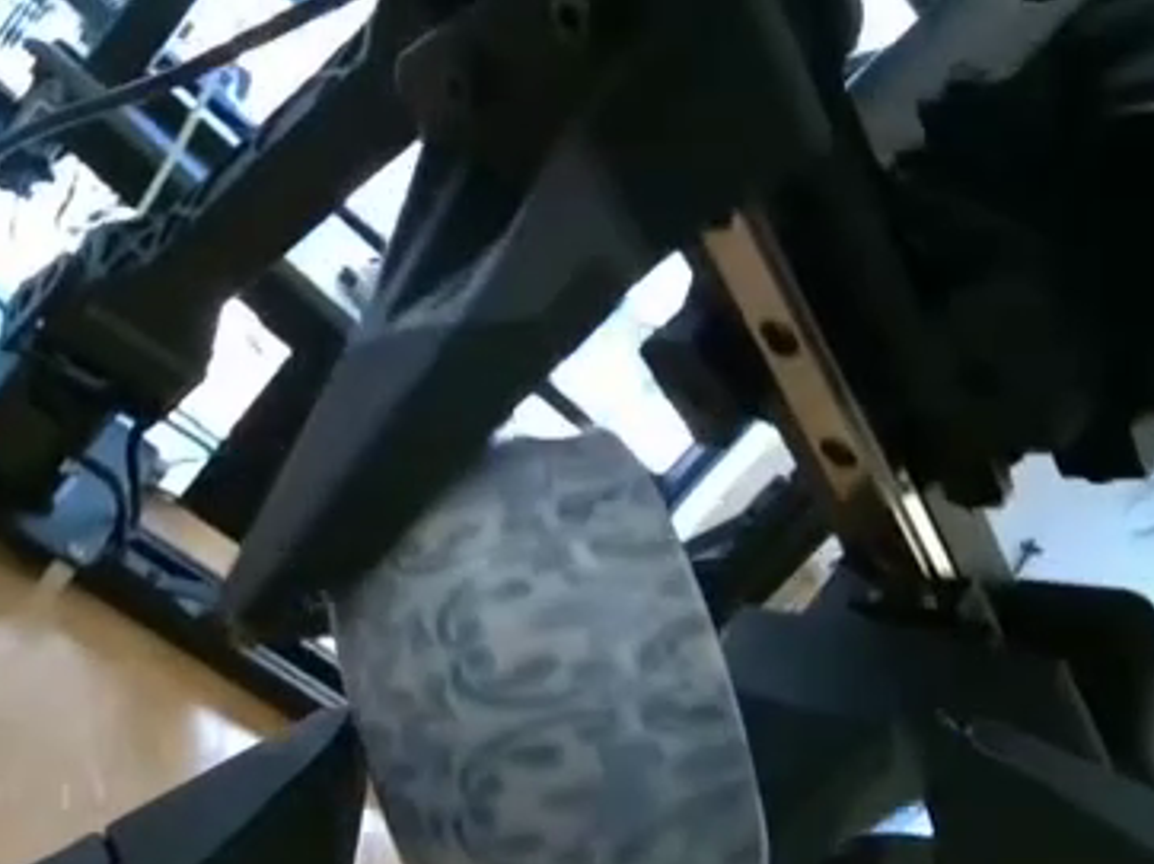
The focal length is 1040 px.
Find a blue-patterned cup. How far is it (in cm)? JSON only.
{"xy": [543, 696], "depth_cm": 9.8}
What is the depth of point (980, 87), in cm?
12.6
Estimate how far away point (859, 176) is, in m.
0.13
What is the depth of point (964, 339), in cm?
13.8
